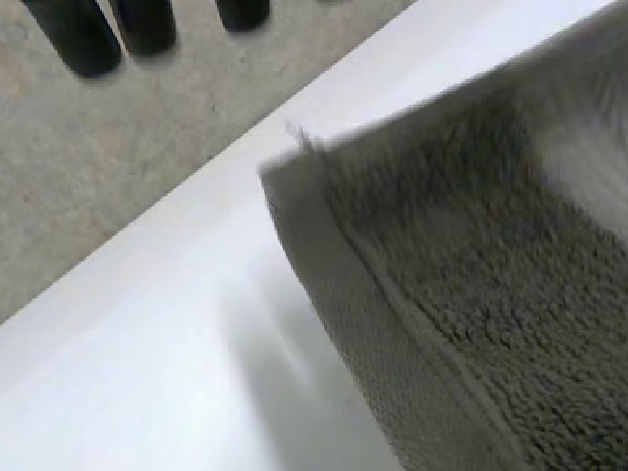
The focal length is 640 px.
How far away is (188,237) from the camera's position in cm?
40.3

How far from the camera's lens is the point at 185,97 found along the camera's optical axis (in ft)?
1.73

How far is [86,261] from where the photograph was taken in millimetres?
527

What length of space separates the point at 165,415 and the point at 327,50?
0.39m

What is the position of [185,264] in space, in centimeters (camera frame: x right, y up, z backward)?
(-7.3, -1.6, -36.5)

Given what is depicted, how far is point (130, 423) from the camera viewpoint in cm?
25.8

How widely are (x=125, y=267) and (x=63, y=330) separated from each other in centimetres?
5.6

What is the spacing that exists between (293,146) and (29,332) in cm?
23.1

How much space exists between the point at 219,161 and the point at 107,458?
1.009 ft

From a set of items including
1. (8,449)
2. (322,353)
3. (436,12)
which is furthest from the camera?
(436,12)

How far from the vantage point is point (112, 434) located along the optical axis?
0.26 meters

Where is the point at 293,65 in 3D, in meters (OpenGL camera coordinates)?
(-0.017, 0.147, -0.543)

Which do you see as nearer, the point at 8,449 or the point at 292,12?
the point at 8,449

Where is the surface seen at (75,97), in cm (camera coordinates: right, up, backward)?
(-18.9, 10.9, -50.3)

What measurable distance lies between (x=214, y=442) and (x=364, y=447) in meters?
0.06

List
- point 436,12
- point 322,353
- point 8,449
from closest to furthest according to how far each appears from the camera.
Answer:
point 322,353
point 8,449
point 436,12

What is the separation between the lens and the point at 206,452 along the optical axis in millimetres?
210

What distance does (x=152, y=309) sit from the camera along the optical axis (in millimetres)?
341

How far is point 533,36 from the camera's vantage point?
314 mm

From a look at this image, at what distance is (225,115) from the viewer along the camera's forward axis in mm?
540

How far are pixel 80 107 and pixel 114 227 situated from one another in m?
0.10
